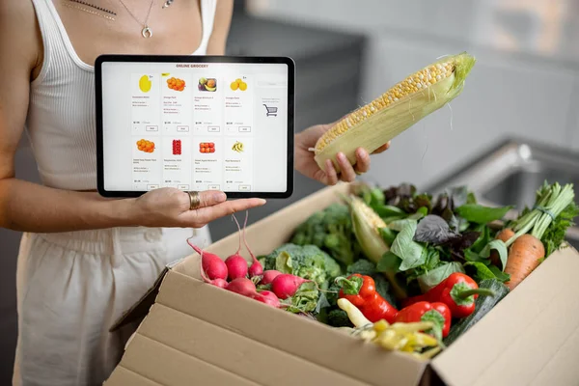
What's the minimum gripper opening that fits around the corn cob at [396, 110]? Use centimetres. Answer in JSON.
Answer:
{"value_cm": 5.4}
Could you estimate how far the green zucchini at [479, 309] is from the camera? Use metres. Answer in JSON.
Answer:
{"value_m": 1.202}
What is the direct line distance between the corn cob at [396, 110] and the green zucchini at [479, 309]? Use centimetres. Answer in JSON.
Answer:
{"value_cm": 28.3}
